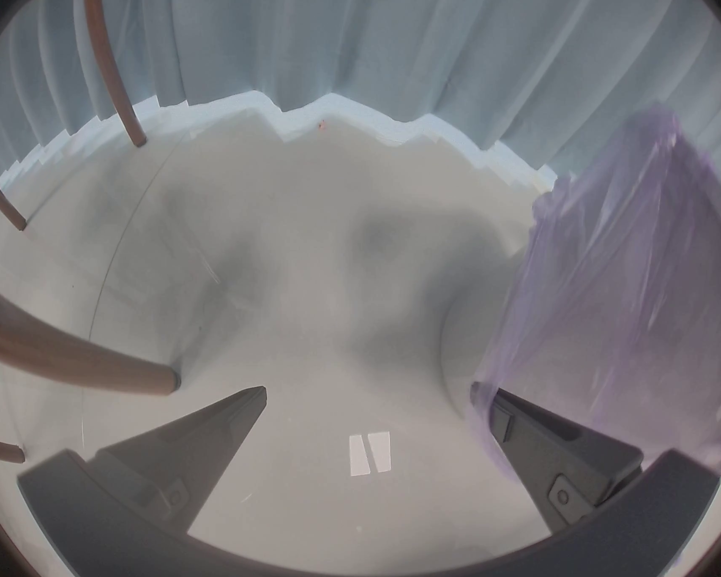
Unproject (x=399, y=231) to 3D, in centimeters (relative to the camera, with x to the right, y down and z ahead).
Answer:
(5.0, -7.3, 27.1)

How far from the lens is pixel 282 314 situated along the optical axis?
20.4 centimetres

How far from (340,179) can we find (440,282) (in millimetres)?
196

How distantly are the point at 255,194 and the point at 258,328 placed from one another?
0.554ft

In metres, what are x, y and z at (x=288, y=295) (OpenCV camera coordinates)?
(-0.072, 0.007, 0.212)

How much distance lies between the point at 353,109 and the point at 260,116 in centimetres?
17.8

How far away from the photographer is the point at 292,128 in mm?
309

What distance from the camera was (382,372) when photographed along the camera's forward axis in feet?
0.673

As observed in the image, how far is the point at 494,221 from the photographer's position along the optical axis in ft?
1.064

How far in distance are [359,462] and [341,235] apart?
0.778ft

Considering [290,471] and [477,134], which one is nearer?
[290,471]

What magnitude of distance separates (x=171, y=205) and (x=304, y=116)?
11.00 inches

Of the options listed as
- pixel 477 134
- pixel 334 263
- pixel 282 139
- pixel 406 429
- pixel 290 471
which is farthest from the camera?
pixel 477 134

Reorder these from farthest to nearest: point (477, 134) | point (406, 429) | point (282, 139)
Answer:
point (477, 134)
point (282, 139)
point (406, 429)

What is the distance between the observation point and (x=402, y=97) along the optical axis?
11.69 inches

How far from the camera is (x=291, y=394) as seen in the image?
0.179 metres

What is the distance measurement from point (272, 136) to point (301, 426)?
1.308 feet

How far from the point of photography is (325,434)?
17.2cm

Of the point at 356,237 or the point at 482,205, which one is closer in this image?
the point at 356,237

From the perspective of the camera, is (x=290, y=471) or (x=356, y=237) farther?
(x=356, y=237)

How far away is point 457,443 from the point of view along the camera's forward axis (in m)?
0.188

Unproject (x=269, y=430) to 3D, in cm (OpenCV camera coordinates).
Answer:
(-7.9, 12.4, 16.3)

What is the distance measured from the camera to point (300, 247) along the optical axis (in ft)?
0.767
